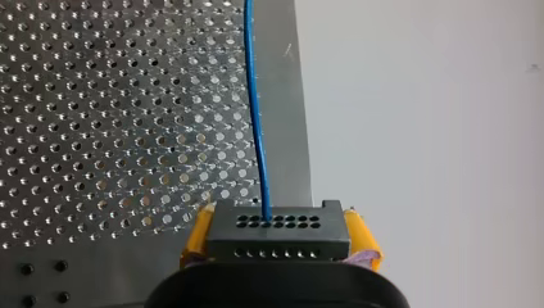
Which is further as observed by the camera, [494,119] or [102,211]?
[494,119]

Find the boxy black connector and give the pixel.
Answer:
[277, 230]

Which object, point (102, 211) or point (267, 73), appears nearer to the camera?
point (102, 211)

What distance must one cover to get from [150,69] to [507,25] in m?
0.407

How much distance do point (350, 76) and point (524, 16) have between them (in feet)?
0.746

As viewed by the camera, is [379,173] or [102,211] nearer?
[102,211]

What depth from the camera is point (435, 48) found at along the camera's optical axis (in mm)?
438

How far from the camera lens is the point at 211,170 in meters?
0.398

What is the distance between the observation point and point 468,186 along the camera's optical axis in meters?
0.437

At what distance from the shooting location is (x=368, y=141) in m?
0.424

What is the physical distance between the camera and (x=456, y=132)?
437 millimetres

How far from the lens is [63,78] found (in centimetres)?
38.2

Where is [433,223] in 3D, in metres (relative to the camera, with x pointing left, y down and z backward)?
(-0.177, 0.066, -0.430)

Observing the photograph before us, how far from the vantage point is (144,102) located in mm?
392

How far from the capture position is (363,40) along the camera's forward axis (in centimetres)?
42.7

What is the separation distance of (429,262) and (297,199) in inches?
6.47

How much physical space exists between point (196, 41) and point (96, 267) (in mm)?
247

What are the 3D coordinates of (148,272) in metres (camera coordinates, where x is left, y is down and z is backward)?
(0.125, 0.107, -0.386)
